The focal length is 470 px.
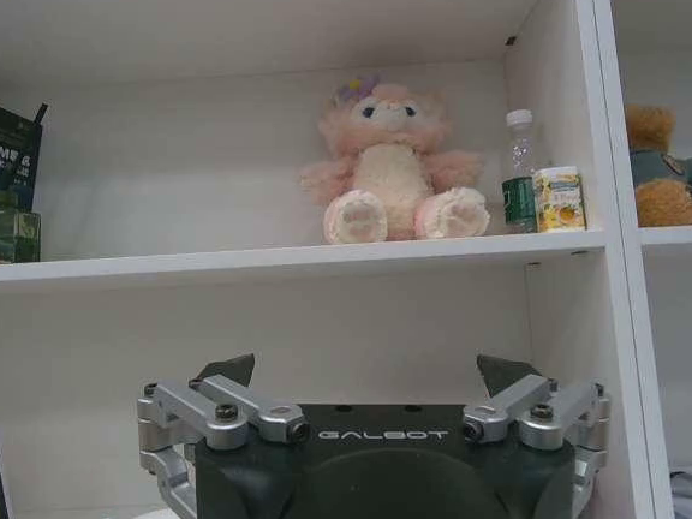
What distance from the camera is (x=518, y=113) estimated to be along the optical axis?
616 millimetres

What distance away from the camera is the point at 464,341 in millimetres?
723

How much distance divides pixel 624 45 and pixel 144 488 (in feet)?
3.326

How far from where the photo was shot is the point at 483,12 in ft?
2.091

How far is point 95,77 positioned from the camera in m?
0.747

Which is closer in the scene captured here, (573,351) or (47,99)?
(573,351)

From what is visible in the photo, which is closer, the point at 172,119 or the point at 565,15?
the point at 565,15

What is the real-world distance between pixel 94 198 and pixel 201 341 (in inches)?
11.45

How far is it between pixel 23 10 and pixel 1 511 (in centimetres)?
56.9

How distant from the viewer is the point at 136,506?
0.702 metres

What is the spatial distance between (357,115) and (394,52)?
15.3 cm

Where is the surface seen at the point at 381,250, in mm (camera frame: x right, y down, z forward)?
(37, -10, 497)

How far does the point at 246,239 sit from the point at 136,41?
32.2 centimetres

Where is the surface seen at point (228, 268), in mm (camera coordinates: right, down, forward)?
(-126, 10, 508)

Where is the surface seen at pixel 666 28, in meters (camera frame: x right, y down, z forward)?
(0.481, -0.348, 0.700)

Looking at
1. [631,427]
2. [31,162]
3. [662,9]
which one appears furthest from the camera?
[31,162]

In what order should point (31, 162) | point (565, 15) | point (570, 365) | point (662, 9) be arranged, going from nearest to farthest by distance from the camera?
point (565, 15) < point (570, 365) < point (662, 9) < point (31, 162)

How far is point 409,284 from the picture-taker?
73.2 cm

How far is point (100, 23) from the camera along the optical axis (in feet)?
2.005

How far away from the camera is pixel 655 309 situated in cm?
72.5

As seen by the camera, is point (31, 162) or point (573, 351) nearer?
point (573, 351)

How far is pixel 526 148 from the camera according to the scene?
61.0 cm

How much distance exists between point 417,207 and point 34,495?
2.340ft
